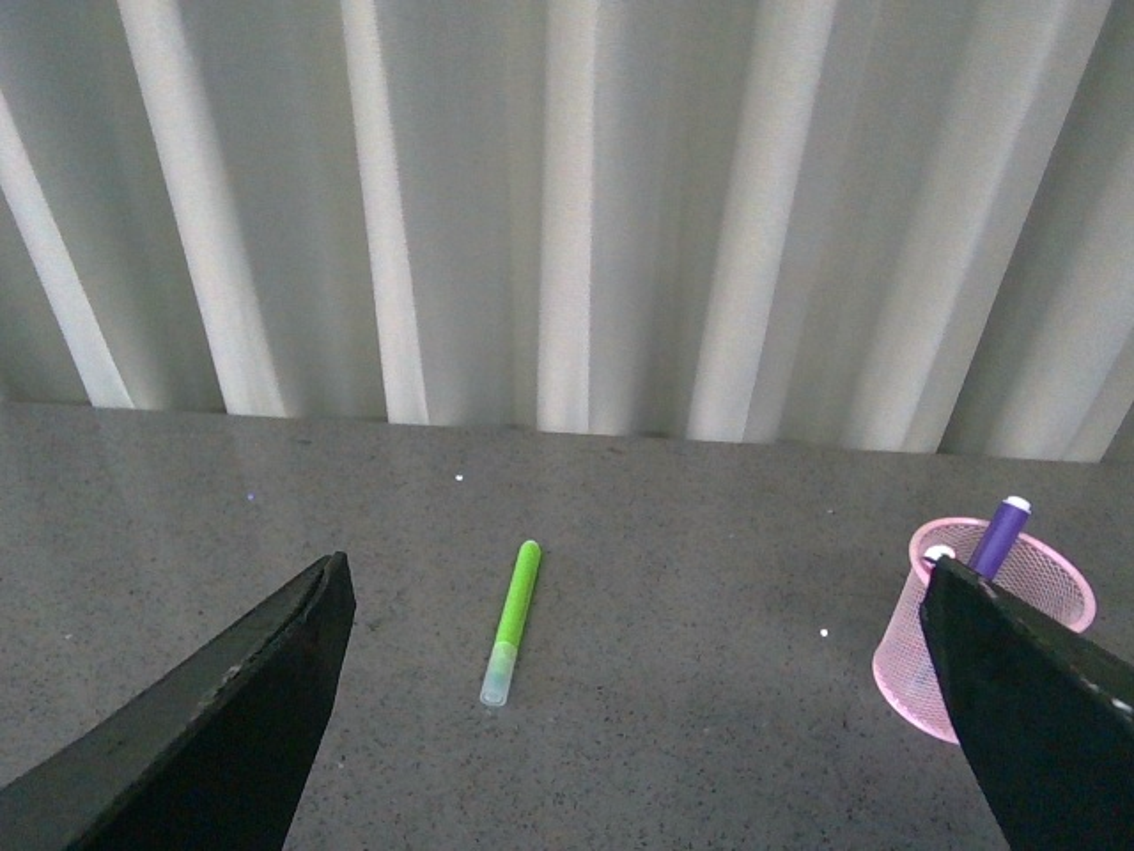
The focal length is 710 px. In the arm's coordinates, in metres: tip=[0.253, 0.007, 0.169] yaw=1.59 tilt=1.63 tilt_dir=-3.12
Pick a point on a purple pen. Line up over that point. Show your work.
Purple pen: pixel (1014, 513)
Spot straight below the gripper: below the picture
Offset right in the picture ≈ 0.184 m
Offset up in the picture ≈ 0.171 m
Picture right, in the arm's axes = (cos(yaw), sin(yaw)) = (cos(1.59), sin(1.59)) = (-0.019, 1.000)
Picture up, in the arm's axes = (-sin(yaw), cos(yaw)) = (-1.000, -0.019)
Move = offset right × picture right + offset up × picture up = 0.184 × (-0.019, 1.000) + 0.171 × (-1.000, -0.019) = (-0.174, 0.181) m
New position = tip + move = (0.253, 0.007) + (-0.174, 0.181) = (0.079, 0.188) m
Distance to move = √((-0.174)² + 0.181²) = 0.251 m
Lined up before moving (within 0.02 m)? 0.251 ≥ 0.02, so no
